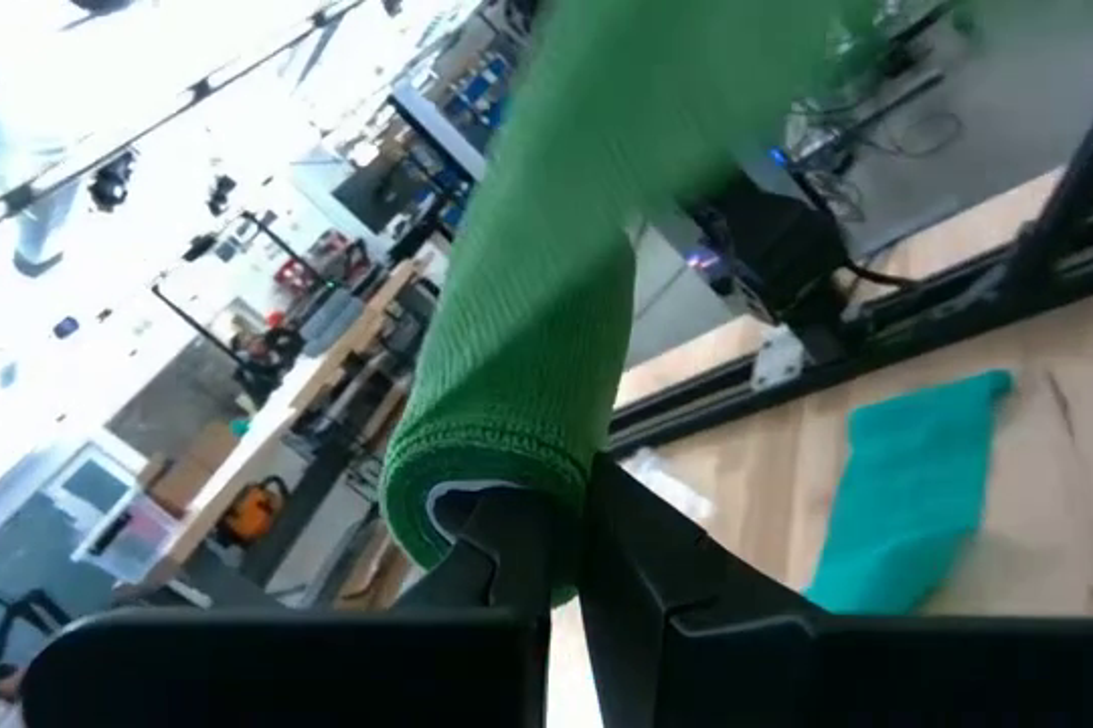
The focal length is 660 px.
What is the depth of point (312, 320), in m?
2.211
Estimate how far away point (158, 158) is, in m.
4.349
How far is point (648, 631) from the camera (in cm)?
6.6
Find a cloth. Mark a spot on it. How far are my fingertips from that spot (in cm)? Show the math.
Where the fingertips would meet: at (565, 484), depth ≈ 11.0 cm
Cloth: at (911, 492), depth ≈ 45.7 cm
Ahead = object depth − fingertip depth = 45.7 − 11.0 = 34.7 cm
Right of the fingertips ≈ 27.7 cm
Down from the fingertips ≈ 6.7 cm
Distance = √(ahead² + right² + down²) = √(34.7² + 27.7² + 6.7²) = 44.9 cm
